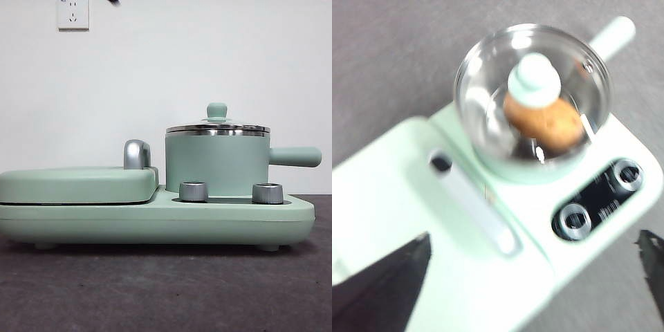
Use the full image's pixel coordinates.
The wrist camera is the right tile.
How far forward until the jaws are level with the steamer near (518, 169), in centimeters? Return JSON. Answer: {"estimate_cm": 18.3}
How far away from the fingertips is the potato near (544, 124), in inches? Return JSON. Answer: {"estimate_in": 8.0}
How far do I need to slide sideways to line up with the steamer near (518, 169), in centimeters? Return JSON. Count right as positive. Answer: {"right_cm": -1.9}
